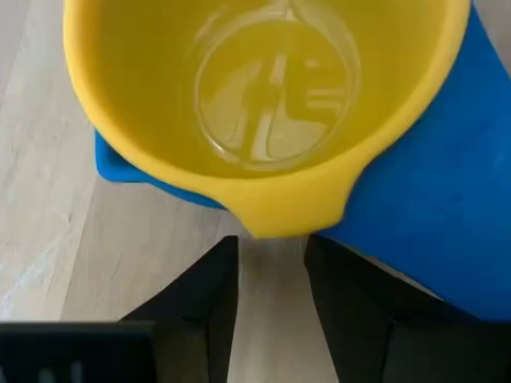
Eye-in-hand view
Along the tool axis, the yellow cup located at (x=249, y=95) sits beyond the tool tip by 0.3in.
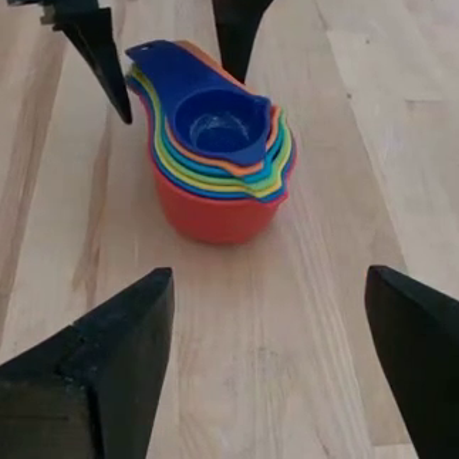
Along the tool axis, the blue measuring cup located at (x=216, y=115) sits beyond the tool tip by 6.9in.
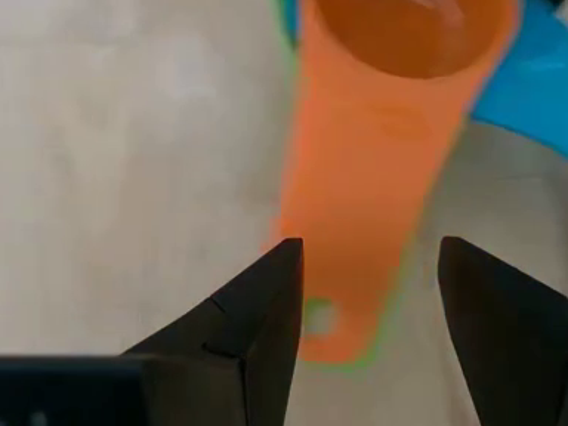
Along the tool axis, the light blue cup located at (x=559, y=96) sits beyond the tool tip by 1.3in.
